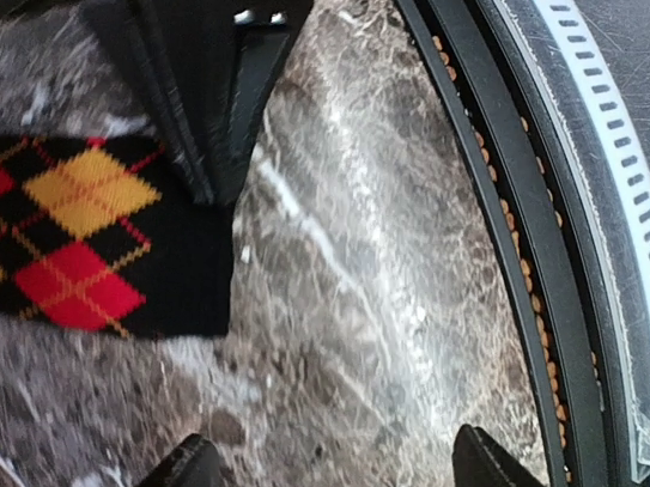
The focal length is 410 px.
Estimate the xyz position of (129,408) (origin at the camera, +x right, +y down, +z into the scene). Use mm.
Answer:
(-74, 63, 135)

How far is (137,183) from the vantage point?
143 mm

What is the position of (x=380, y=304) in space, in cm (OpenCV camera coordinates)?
(2.1, 2.3, 15.5)

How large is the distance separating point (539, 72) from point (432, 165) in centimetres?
8.5

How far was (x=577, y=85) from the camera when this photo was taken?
182 mm

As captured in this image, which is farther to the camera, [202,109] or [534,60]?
[534,60]

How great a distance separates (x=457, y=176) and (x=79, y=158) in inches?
6.12

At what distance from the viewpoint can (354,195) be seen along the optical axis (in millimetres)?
158

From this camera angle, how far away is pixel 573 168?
6.90 inches

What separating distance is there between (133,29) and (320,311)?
0.113m

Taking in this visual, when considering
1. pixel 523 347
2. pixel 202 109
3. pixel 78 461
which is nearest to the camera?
pixel 202 109

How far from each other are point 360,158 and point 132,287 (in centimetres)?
10.1

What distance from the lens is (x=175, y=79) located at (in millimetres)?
100

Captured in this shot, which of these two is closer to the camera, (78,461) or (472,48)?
(78,461)

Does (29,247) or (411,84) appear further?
(411,84)

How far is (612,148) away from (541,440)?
0.511 feet

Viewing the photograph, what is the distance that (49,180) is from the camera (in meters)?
0.137

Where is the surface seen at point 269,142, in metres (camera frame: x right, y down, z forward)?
(-0.021, -0.039, 0.155)

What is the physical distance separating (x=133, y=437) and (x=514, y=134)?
0.682 ft

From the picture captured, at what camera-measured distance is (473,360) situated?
0.159 meters

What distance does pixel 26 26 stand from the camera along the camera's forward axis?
0.142 metres

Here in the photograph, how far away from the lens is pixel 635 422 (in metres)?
0.167

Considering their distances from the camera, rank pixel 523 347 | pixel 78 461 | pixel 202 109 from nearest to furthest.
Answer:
pixel 202 109 → pixel 78 461 → pixel 523 347
